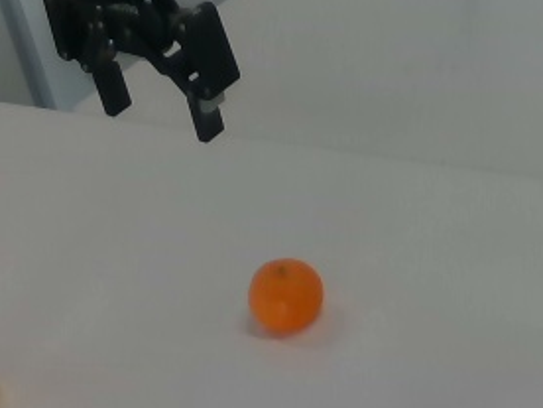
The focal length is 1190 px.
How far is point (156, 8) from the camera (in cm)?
79.7
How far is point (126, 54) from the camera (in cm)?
84.0
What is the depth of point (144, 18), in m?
0.81
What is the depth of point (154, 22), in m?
0.80
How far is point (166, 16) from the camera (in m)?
0.80
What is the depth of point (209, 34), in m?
0.80
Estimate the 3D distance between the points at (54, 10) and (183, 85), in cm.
11.8
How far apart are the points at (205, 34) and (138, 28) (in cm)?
5.1
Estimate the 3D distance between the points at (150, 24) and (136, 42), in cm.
1.7
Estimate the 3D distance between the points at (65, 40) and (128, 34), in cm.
8.3
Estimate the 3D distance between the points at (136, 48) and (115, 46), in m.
0.03
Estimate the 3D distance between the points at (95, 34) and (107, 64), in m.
0.05
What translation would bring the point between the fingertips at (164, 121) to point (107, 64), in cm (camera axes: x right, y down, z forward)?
-4.2, -4.2, -0.2
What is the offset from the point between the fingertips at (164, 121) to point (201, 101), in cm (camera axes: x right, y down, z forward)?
3.8, -0.9, -5.0
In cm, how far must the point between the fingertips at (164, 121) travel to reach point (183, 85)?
6.8
